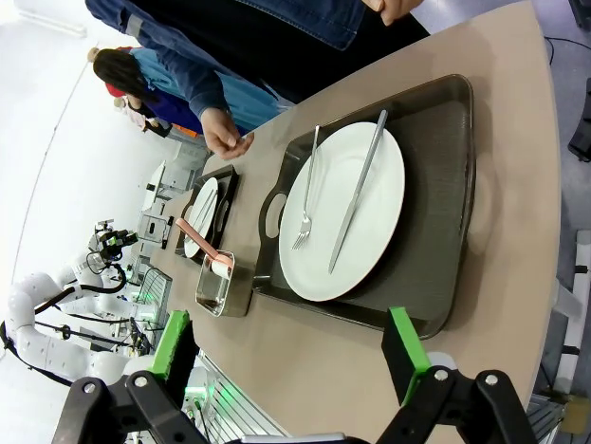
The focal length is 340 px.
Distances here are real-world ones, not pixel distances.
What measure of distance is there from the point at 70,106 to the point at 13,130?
974 millimetres

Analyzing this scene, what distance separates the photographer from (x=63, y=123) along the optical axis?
4.141 meters

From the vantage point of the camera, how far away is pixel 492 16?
1.099 feet

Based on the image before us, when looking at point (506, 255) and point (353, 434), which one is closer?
point (506, 255)

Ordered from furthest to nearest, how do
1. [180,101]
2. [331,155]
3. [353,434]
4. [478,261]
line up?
1. [180,101]
2. [331,155]
3. [353,434]
4. [478,261]

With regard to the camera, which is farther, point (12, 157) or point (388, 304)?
point (12, 157)

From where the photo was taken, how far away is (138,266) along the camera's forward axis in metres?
4.152

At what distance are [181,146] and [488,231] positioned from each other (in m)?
5.558

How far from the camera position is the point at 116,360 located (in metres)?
0.865

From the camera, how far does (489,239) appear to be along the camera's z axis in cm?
28.7

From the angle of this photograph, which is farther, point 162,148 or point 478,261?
point 162,148

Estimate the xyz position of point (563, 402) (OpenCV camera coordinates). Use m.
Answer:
(0.724, 0.486, 0.629)

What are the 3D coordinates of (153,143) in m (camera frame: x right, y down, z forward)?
(-2.249, -1.242, 5.037)

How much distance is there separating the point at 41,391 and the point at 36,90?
4261 millimetres

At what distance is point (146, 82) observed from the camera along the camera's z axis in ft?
6.967

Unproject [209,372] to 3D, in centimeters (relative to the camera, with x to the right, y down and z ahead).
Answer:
(-28.6, 49.5, 103.8)

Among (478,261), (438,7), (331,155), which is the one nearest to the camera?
(478,261)

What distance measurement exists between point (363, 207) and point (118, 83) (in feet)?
7.392

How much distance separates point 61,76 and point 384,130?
221.02 inches

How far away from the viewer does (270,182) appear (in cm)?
72.5

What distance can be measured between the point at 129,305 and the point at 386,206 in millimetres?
2150

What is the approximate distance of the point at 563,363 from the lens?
72.6 centimetres

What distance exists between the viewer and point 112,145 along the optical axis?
4639mm
